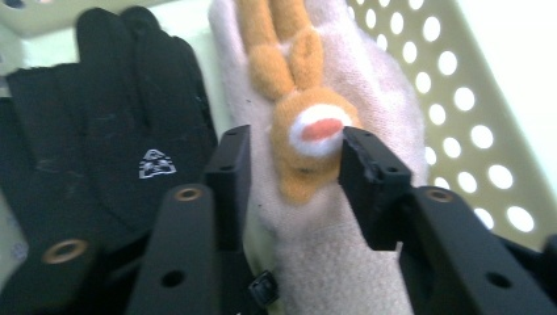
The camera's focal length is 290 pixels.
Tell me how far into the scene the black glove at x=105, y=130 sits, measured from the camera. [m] 0.128 meters.
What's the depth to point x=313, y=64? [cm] 12.3 centimeters.
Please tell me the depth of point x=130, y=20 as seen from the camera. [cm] 15.9 centimeters.
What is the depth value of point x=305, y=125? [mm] 107 millimeters.
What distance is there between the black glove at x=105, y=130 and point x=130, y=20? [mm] 72 millimeters.
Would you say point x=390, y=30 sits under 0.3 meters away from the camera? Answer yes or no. Yes.
